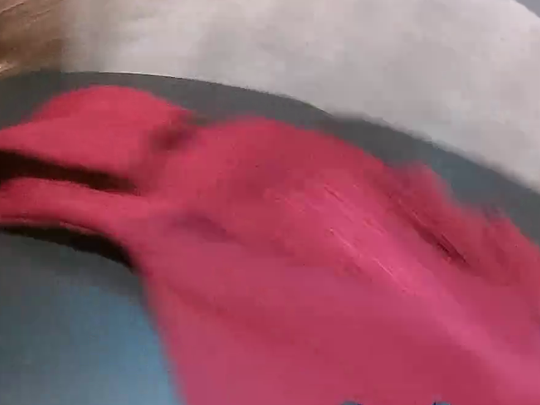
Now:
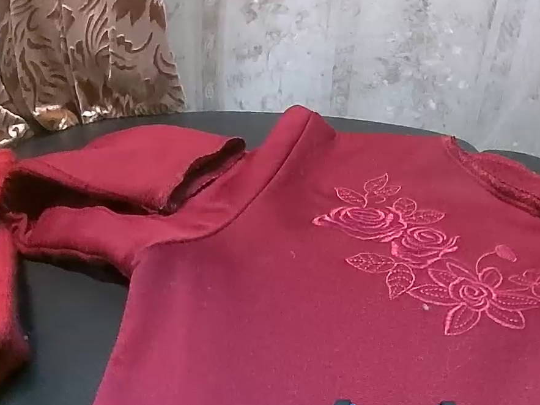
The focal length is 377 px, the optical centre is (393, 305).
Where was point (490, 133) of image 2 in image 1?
[343, 96]
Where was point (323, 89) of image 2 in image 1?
[202, 53]
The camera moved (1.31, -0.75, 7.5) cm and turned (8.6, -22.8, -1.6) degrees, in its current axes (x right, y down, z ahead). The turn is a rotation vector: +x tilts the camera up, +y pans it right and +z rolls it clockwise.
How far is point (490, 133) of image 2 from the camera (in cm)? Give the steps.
Match in image 1: (343, 96)
Lens distortion: too large to triangulate
Estimated depth ≈ 41.4 cm
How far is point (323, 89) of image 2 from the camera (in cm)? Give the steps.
Match in image 1: (202, 53)
Lens distortion: too large to triangulate
Estimated depth ≈ 39.6 cm
